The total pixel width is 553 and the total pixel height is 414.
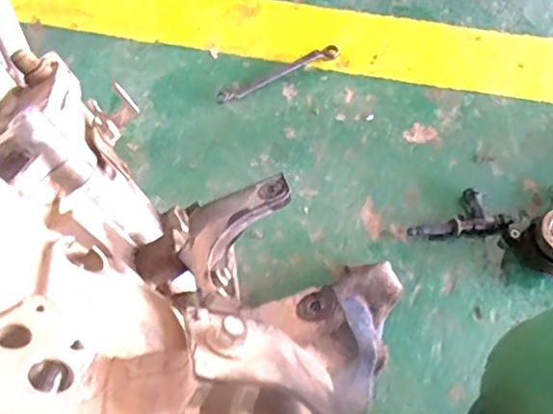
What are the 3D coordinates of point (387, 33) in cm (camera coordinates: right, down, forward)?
(16.0, -25.0, 82.0)

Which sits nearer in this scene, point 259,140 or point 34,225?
point 34,225

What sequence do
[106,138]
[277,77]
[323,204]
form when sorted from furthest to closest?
[277,77] → [323,204] → [106,138]

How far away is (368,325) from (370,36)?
1.417 feet

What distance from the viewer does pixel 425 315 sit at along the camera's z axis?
2.089 feet

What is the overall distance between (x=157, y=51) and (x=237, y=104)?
0.478ft

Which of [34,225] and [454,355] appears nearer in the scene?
[34,225]

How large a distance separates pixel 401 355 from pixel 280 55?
43.2cm

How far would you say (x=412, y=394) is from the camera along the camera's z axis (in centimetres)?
59.6

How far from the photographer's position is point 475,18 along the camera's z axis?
0.86 metres

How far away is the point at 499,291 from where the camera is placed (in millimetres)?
653

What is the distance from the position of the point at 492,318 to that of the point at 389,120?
281 mm

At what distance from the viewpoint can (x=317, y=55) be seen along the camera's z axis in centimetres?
79.2

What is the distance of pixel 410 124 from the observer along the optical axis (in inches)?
29.71

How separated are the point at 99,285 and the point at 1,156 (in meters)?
0.12

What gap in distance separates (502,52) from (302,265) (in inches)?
17.03

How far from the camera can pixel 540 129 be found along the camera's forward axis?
75.8cm

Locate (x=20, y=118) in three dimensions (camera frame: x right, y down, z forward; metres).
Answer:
(-0.143, -0.049, 0.319)

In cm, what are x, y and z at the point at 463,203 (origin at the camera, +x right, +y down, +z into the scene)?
(23.0, -0.4, 70.1)

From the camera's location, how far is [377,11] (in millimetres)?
869

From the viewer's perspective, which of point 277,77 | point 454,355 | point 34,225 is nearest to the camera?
point 34,225

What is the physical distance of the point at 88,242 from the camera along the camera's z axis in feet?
1.05

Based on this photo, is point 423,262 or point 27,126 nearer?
point 27,126
